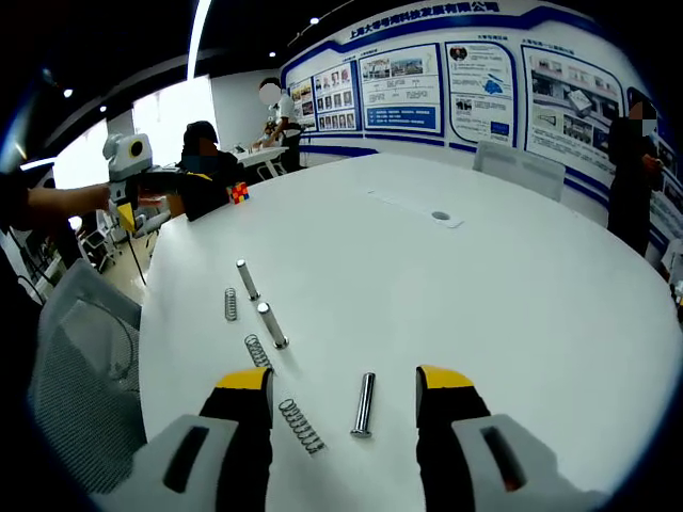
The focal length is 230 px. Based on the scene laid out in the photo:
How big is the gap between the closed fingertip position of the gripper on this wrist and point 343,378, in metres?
0.076

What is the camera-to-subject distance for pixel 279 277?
1.039 ft

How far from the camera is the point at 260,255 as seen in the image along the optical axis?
0.371m

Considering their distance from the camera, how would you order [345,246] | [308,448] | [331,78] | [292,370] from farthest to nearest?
[331,78] → [345,246] → [292,370] → [308,448]

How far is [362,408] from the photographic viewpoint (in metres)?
0.157

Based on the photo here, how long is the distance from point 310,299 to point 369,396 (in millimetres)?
144

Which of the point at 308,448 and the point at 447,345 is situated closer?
the point at 308,448

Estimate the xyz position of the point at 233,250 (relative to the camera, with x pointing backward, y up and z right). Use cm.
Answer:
(-39.9, 2.7, -21.7)

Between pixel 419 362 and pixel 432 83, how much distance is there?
2458mm

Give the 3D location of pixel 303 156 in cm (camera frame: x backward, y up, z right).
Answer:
(-411.8, 217.1, -83.6)

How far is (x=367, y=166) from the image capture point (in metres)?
0.847

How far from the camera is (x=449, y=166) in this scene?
847 mm

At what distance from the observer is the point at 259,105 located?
358.5cm

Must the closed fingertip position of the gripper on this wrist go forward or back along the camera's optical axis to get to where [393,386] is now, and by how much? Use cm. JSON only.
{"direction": "forward", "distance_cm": 5.0}

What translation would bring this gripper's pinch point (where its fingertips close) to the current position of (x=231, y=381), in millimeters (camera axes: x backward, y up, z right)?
(43, 9, -56)

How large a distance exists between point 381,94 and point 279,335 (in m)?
2.864

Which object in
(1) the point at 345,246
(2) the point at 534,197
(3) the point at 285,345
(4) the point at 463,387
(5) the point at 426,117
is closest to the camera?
(4) the point at 463,387

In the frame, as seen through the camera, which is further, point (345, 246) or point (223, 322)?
point (345, 246)

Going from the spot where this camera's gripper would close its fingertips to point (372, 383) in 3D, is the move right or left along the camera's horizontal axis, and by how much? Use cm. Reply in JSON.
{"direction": "right", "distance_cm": 2.0}

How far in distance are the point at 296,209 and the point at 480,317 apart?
45.1cm

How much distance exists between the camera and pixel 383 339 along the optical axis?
0.219m

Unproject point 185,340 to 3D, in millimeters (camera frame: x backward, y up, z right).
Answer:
(-224, -99, -206)

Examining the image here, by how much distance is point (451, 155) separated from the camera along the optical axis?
6.204ft

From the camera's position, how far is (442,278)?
0.933 ft

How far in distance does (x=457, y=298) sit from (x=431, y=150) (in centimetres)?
232.4

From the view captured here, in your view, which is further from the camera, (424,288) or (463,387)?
(424,288)

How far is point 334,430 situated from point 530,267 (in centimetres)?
36.6
